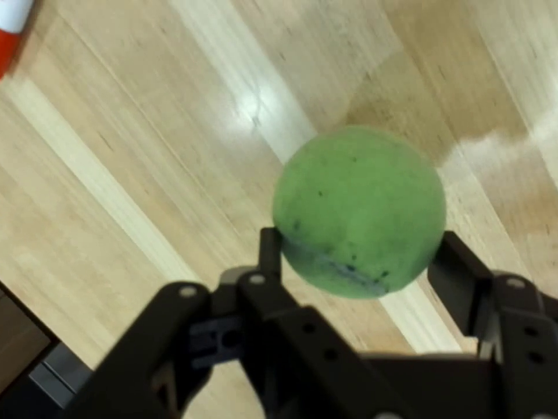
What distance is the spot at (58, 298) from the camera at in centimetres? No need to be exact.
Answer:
Estimated at 35 cm.
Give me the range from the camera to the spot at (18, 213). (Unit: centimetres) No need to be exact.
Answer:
It's 31 cm away.
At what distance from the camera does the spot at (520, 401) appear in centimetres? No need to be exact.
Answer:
Roughly 7 cm from the viewpoint.
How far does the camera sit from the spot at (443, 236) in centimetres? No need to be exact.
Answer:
Around 16 cm.
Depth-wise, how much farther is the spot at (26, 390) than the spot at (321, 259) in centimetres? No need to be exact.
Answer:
The spot at (26, 390) is farther by 207 cm.
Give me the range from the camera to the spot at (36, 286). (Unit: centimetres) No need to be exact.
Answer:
Roughly 35 cm from the viewpoint.
